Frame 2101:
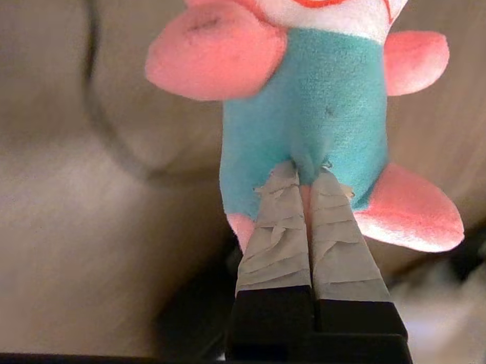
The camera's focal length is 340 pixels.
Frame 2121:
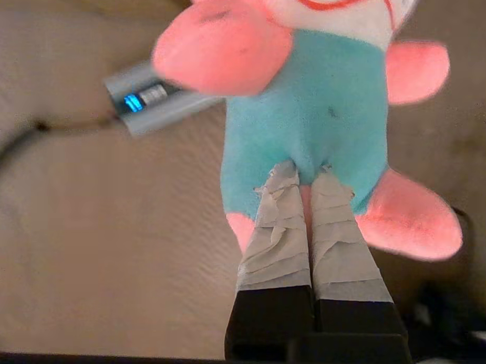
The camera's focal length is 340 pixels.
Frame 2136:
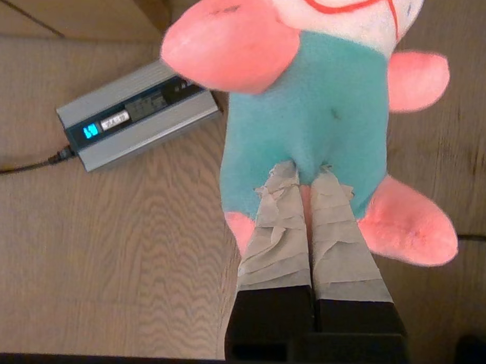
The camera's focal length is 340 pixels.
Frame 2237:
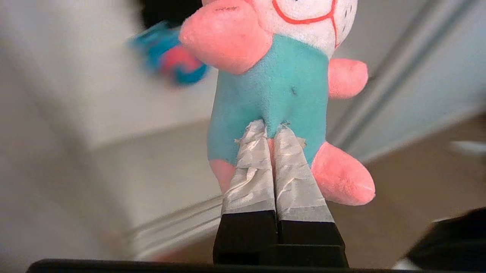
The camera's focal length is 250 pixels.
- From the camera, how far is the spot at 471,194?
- 1.173 meters
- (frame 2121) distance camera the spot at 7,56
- 0.667 meters
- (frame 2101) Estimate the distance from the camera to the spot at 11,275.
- 0.550 meters
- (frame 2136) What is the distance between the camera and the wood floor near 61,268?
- 0.598 meters
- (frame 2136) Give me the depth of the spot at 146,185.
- 0.577 meters
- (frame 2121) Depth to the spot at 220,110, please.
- 0.664 meters
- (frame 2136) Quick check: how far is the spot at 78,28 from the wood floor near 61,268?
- 0.385 meters
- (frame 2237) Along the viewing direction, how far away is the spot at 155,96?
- 0.409 meters
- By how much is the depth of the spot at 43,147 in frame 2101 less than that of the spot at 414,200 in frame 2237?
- 0.551 meters
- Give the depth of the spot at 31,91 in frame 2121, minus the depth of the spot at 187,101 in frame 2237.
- 0.245 meters
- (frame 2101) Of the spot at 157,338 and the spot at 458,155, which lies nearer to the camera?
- the spot at 157,338
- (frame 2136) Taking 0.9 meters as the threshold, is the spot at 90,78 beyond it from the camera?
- nope
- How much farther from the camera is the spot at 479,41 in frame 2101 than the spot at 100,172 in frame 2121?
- 0.314 meters
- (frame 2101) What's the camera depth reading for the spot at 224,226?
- 0.764 meters
